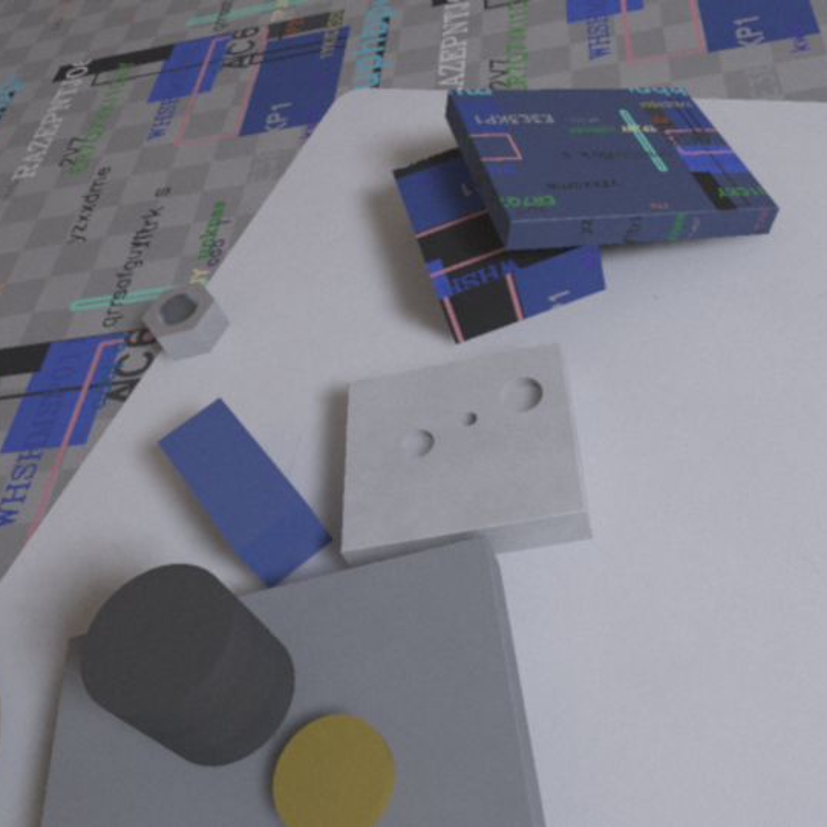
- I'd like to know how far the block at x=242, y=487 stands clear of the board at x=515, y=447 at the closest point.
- 11 mm
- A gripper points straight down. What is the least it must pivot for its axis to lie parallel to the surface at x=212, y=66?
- 90°
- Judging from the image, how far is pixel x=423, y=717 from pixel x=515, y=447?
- 103 mm
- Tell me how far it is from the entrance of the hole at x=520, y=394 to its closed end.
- 6 mm
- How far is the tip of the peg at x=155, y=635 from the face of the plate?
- 48 mm
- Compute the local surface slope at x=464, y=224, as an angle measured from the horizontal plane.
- 0°
